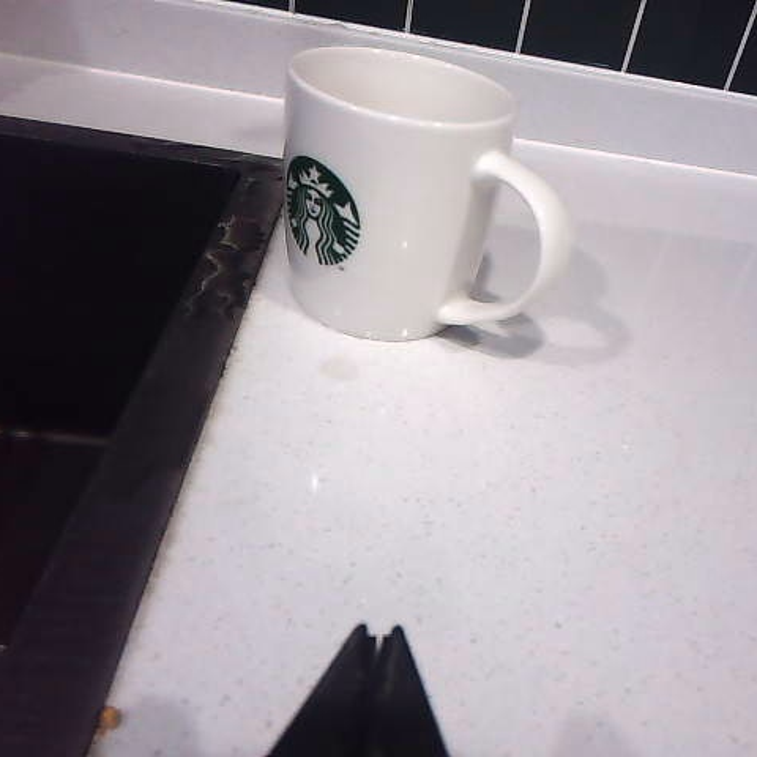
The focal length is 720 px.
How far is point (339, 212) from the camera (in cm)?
25.6
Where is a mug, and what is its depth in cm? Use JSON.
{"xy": [398, 158], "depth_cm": 23.9}
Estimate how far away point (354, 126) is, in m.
0.236
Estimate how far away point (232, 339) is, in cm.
27.1
